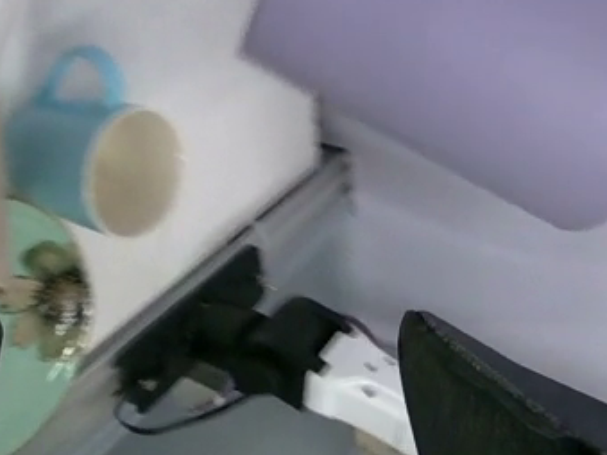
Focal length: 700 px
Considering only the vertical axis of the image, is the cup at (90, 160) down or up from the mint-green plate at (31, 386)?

up

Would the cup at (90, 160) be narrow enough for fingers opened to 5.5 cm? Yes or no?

no

